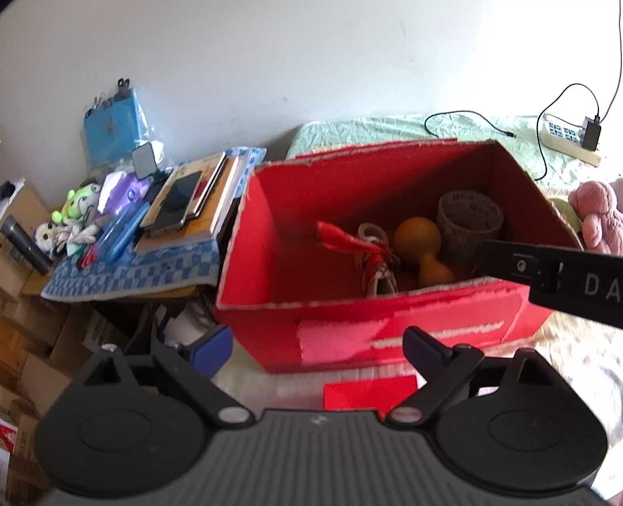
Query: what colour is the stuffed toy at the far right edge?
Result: pink
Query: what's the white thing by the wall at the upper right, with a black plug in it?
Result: a power strip
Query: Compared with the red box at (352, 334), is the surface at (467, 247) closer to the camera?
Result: no
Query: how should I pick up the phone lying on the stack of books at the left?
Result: Grip it gently by its edges and lift it straight up so the screen isn't pressed and the stack isn't disturbed.
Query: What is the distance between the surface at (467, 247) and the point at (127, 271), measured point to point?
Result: 543 millimetres
